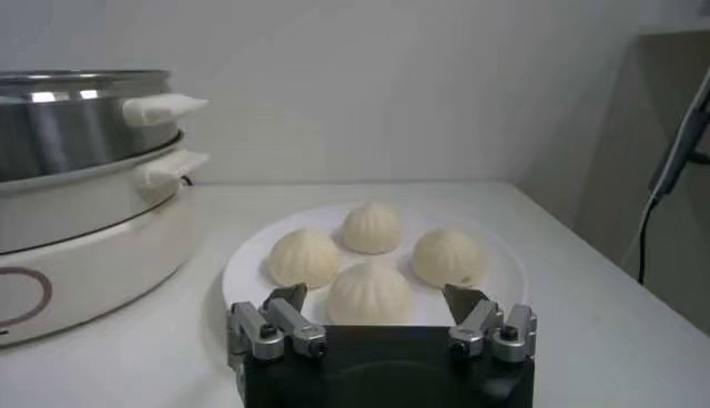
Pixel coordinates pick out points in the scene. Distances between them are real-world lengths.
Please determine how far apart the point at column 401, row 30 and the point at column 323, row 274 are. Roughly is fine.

Best guess: 47 cm.

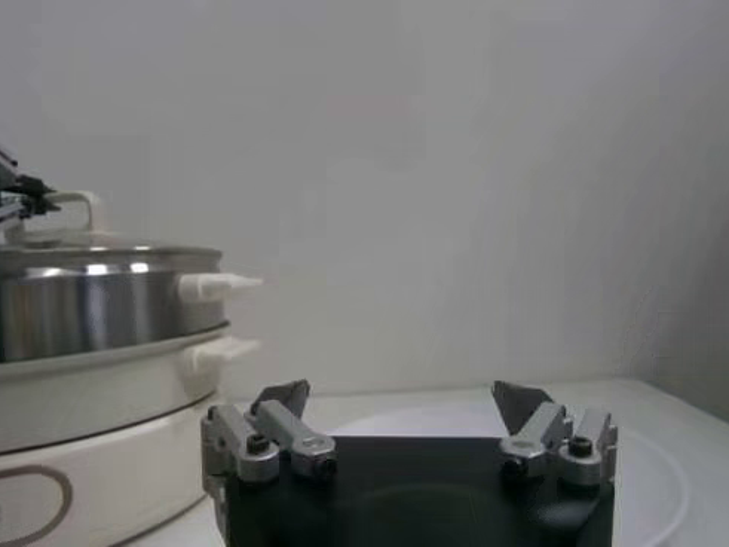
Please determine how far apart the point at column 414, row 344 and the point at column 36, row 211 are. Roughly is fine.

Best guess: 51 cm.

